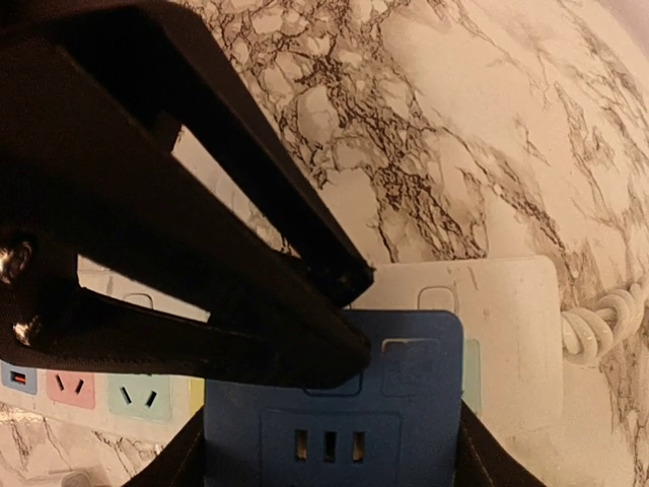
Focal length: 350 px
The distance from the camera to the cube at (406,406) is 7.1 centimeters.
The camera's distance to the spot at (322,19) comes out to 20.9 centimeters.
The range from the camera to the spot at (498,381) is 12.1 centimeters.
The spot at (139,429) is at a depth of 12.4 centimeters.
